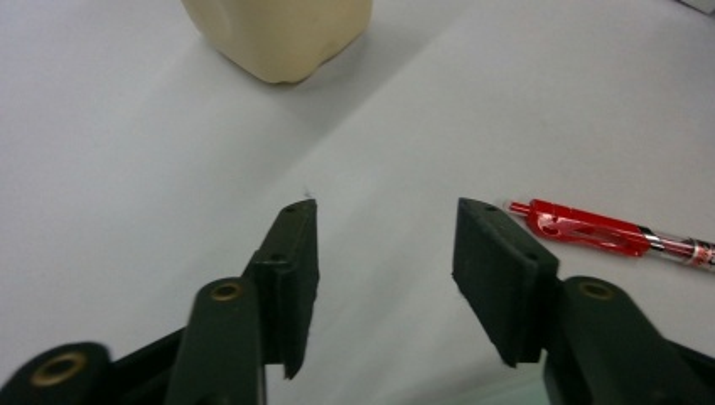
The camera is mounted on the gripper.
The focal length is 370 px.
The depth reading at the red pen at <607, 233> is 15.9 centimeters.
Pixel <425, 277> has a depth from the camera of 16.0 centimeters.
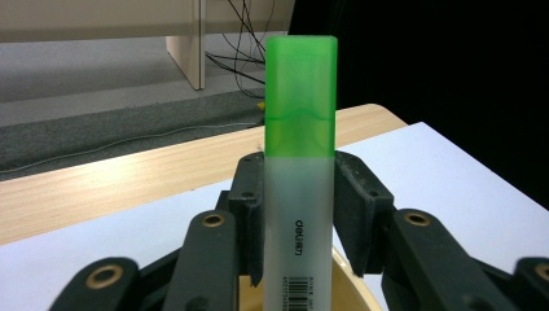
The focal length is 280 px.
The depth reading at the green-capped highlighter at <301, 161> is 8.4 centimeters.
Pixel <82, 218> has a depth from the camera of 27.5 centimeters.
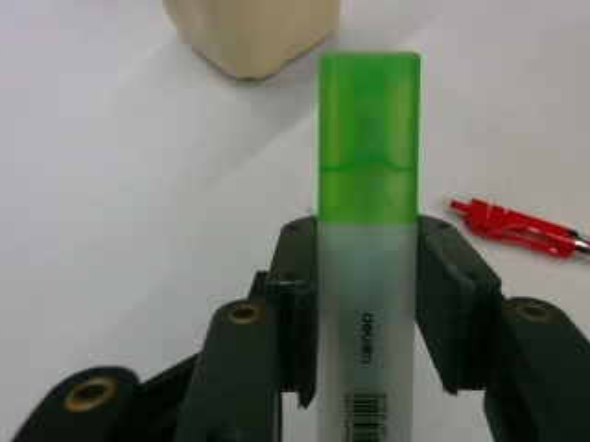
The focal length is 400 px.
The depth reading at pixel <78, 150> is 22.7 centimeters.
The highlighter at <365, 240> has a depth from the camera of 8.3 centimeters.
